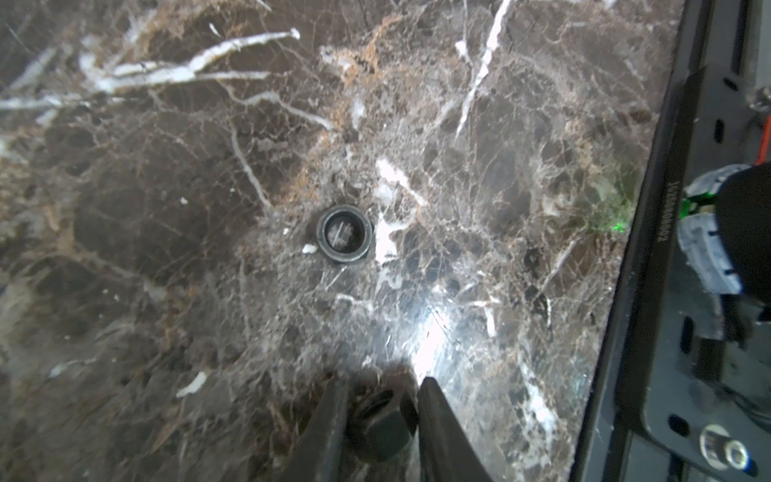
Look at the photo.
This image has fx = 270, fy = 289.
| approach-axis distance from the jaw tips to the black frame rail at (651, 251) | 5.5 centimetres |
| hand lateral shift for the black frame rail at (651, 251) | 13.4 centimetres right |
